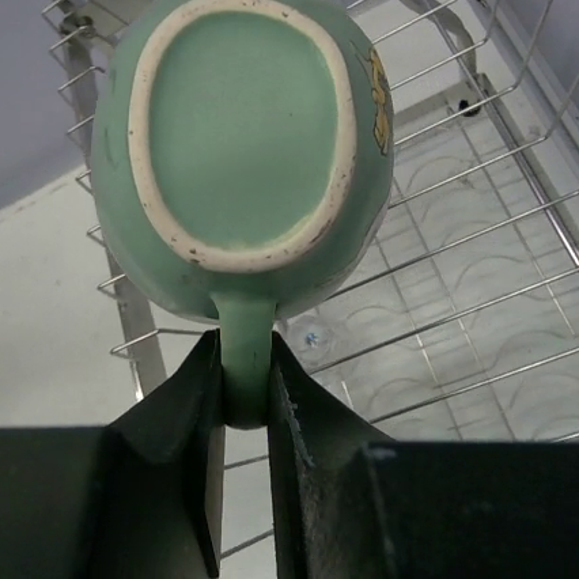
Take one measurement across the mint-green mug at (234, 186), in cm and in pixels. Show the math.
Actual span ≈ 6.1 cm
Opposite edges: (98, 107), (359, 259)
Span in the image = √((359 − 98)² + (259 − 107)²) = 302 px
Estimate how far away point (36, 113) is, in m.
0.718
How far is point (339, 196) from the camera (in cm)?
9.8
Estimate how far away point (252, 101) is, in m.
0.098
